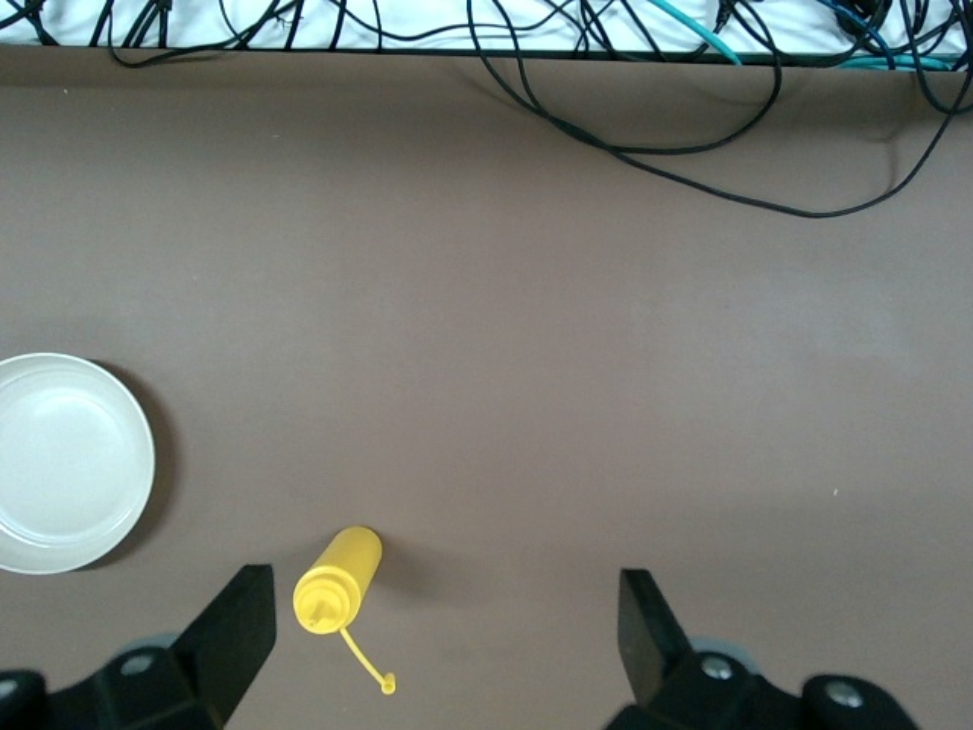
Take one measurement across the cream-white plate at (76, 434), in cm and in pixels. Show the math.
Physical size ≈ 18.9 cm
Edges: (77, 358), (77, 566)
Size in pixels = 566 − 358 = 208 px
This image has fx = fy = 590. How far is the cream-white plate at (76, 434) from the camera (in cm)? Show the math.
Distance from the camera = focal length × physical size ÷ size in pixels = 590 × 18.9 ÷ 208 = 53.6 cm
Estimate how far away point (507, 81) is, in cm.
57.4
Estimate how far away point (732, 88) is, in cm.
57.9
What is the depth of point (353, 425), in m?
0.559
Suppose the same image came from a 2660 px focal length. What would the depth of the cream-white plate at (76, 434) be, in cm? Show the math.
Distance from the camera = focal length × physical size ÷ size in pixels = 2660 × 18.9 ÷ 208 = 241.7 cm
